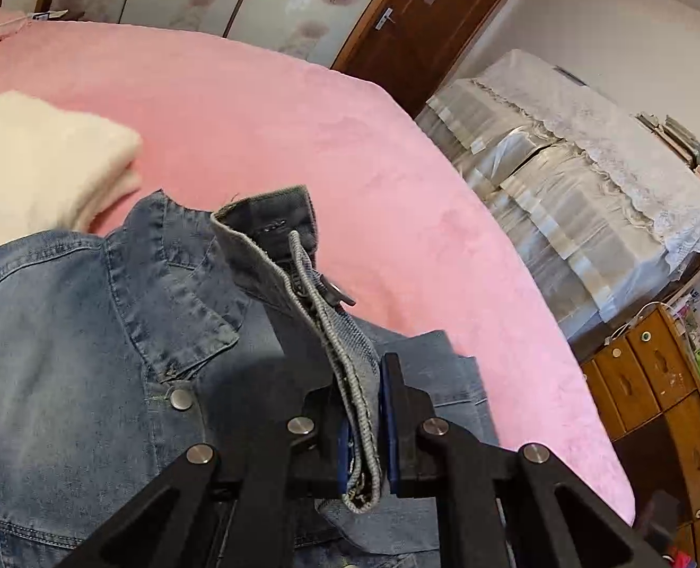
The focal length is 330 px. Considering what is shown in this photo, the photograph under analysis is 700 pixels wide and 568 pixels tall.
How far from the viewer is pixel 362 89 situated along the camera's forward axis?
107.1 centimetres

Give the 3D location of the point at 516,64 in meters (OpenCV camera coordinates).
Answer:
(0.891, -1.192, 1.308)

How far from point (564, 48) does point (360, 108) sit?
144.9cm

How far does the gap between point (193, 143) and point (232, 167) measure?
0.248 feet

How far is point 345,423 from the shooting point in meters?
0.09

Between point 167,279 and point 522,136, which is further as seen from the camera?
point 522,136

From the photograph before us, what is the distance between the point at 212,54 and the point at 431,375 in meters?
0.98

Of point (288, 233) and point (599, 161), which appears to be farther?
point (599, 161)

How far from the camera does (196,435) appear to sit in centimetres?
18.3

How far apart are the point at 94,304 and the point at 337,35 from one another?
192.1cm

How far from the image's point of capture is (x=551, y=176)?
3.286 feet

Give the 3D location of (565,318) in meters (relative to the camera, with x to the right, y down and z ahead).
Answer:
(0.732, 0.120, 0.940)

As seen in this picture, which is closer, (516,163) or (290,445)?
(290,445)

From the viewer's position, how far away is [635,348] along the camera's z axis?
30.20 inches

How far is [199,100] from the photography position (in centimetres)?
48.7

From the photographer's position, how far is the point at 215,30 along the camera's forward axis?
4.142ft

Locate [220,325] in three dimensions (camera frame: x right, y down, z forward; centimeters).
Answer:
(-10.1, 3.2, 24.2)

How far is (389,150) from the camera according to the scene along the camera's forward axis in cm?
69.2

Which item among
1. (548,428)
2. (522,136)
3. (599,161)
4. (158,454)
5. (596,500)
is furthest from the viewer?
(522,136)

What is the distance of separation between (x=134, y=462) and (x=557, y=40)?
231.6 cm

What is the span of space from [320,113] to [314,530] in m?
0.75

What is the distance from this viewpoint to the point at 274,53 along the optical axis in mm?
968

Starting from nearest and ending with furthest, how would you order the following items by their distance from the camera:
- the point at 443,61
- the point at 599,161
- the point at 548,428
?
1. the point at 548,428
2. the point at 599,161
3. the point at 443,61
